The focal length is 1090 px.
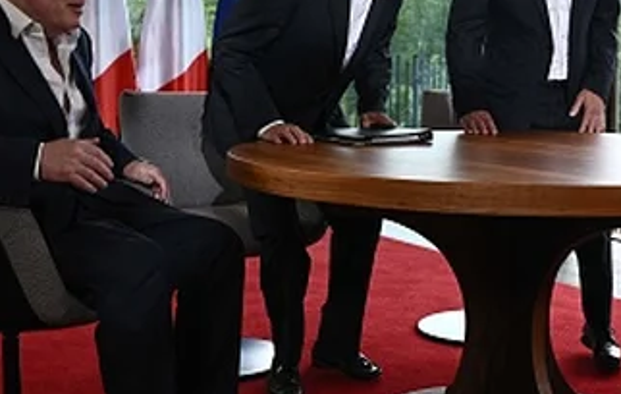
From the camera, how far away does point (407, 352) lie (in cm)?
357

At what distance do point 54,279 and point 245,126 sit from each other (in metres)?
0.70

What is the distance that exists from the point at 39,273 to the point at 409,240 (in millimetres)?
3550

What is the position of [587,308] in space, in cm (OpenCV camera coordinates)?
(87, 35, 339)

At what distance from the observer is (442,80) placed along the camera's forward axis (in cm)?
655

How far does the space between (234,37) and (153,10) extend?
3.77 m

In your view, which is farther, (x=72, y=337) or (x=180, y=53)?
(x=180, y=53)

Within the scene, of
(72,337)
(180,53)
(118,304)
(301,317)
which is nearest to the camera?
(118,304)

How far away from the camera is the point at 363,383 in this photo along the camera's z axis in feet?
10.7

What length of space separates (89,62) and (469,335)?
1140 mm

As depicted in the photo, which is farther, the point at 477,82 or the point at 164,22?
the point at 164,22

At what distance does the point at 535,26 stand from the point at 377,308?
1.42 meters

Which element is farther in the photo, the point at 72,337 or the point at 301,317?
the point at 72,337

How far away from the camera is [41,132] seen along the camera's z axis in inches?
93.7

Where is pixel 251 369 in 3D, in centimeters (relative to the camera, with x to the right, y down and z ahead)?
(-17, 52, 338)

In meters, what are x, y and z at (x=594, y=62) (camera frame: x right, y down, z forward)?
(0.89, -0.42, 3.31)

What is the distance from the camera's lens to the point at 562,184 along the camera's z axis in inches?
72.9

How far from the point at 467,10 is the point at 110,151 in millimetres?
1187

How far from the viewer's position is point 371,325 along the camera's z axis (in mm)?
3923

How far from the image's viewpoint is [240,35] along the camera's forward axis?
2845 mm

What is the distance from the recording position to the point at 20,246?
2.24 meters

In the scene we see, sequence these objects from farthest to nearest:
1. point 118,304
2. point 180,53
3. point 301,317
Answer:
point 180,53
point 301,317
point 118,304

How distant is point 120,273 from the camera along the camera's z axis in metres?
2.23
